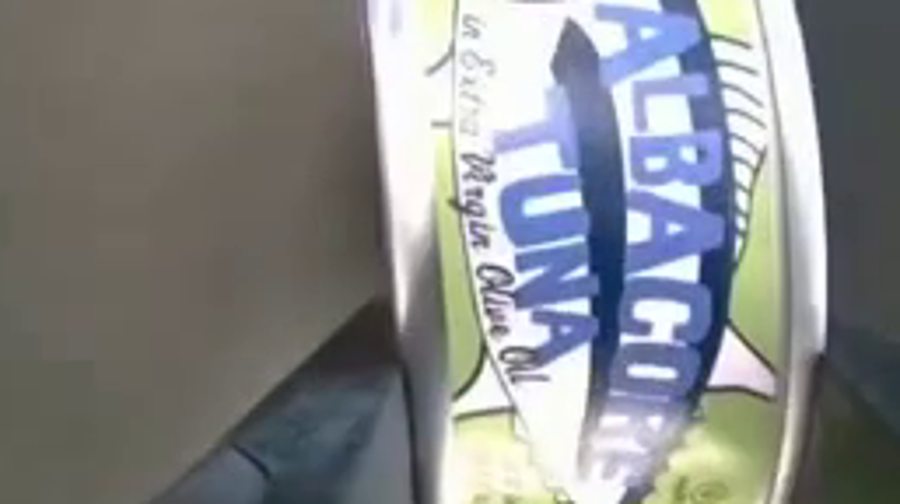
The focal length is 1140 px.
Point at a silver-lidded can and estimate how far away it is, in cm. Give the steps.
Position in the image: (600, 155)
Edges: (387, 207), (819, 163)
Apparent span = √((819 - 387)² + (207 - 163)²) = 434 px
True span ≈ 3.5 cm
Depth = focal length × true span / apparent span = 1140 × 3.5 / 434 = 9.2 cm
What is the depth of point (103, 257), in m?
0.208
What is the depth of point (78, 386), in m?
0.208
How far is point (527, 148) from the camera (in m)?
0.089
